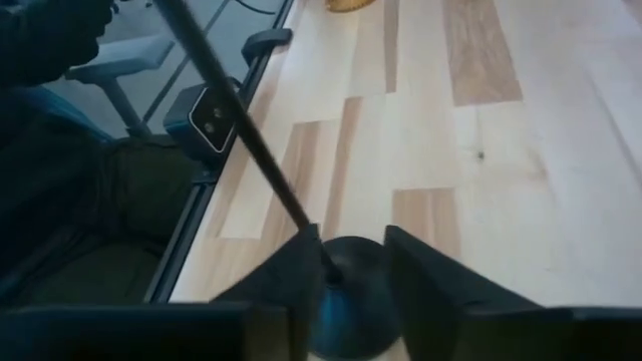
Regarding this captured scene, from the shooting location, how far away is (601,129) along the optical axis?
197mm

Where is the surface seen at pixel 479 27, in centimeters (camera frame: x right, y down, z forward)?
(14.3, -13.8, 29.0)

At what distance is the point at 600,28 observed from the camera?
0.247m

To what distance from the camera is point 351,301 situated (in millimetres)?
164

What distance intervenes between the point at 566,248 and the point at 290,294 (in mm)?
164

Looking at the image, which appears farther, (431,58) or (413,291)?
(431,58)

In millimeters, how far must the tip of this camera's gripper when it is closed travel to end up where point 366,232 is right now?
94

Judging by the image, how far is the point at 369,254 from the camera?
182mm

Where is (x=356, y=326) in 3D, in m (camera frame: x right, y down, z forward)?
(0.017, 0.071, 0.159)

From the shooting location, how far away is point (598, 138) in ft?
0.635

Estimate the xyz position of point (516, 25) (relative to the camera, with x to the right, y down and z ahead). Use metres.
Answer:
(0.167, -0.134, 0.277)

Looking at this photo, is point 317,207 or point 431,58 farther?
point 431,58

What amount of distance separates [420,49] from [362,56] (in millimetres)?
54

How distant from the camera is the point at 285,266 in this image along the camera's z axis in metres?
0.074

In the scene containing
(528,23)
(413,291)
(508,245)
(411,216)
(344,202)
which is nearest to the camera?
(413,291)

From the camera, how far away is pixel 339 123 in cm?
26.6

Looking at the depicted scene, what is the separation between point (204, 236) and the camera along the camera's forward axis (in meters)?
0.236

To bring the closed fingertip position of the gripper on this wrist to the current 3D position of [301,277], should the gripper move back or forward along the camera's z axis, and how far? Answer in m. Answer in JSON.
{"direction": "back", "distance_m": 0.037}

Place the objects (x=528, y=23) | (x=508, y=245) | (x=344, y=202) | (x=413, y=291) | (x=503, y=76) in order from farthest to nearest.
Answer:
1. (x=528, y=23)
2. (x=503, y=76)
3. (x=344, y=202)
4. (x=508, y=245)
5. (x=413, y=291)

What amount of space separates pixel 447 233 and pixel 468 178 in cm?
4.1

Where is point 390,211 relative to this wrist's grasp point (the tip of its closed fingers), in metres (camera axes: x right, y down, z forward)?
(0.033, 0.000, 0.095)

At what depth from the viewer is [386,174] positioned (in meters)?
0.222

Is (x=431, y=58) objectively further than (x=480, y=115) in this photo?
Yes

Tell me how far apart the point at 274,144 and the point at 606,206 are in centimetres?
22.0

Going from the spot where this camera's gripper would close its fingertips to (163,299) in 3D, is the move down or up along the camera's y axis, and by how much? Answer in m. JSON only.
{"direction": "down", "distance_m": 0.059}

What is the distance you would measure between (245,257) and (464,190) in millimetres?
146

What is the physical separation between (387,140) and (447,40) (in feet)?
0.417
